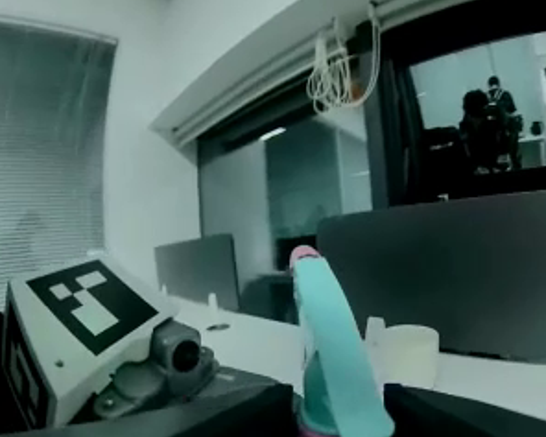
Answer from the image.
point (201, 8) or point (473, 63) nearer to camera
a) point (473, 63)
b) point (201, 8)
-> a
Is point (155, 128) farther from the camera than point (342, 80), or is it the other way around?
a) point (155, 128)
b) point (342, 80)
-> a
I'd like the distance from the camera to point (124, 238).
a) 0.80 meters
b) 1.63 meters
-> b
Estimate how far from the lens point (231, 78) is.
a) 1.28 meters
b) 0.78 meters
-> a
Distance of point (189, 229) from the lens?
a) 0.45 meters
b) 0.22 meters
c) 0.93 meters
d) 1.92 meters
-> d
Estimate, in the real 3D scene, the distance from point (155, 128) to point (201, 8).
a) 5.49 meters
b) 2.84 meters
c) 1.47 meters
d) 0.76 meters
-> d
